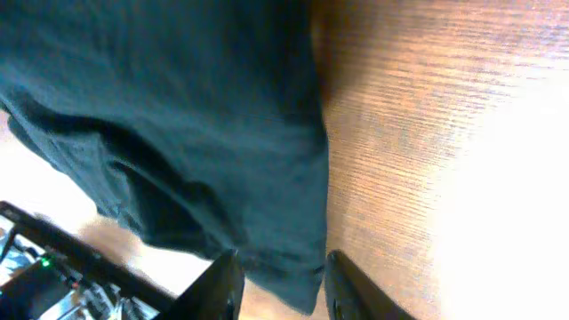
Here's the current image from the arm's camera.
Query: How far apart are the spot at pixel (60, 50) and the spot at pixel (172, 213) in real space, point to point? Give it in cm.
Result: 10.2cm or so.
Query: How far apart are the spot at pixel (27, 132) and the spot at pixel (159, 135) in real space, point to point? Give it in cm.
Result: 12.2cm or so.
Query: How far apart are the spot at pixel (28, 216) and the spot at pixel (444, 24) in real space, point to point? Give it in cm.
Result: 59.7cm or so.
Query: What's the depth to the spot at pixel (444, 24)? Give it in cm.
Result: It's about 8.7cm away.
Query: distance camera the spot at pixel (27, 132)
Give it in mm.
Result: It's about 202mm away.
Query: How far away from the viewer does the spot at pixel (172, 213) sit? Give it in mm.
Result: Somewhere near 175mm.
